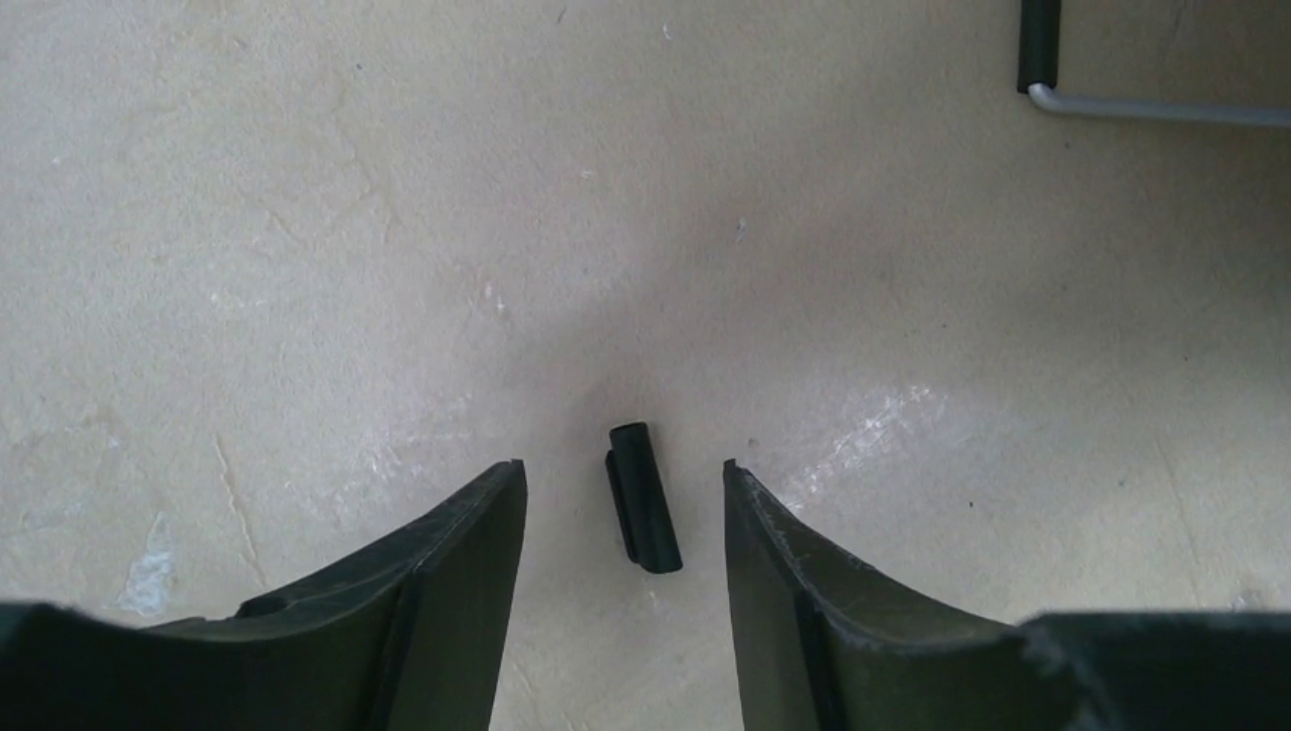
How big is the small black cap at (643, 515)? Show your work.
Real size: about 4.2 cm
Edge pixels: (621, 425), (658, 573)
Size in the image = sqrt((658 - 621)^2 + (573 - 425)^2) = 153 px
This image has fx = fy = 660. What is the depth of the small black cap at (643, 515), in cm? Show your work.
Distance from the camera = focal length * real size / size in the image = 660 * 4.2 / 153 = 18.1 cm
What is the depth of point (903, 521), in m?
0.195
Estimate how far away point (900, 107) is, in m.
0.188
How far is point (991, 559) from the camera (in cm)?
19.7
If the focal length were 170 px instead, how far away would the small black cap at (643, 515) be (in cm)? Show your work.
Distance from the camera = focal length * real size / size in the image = 170 * 4.2 / 153 = 4.7 cm
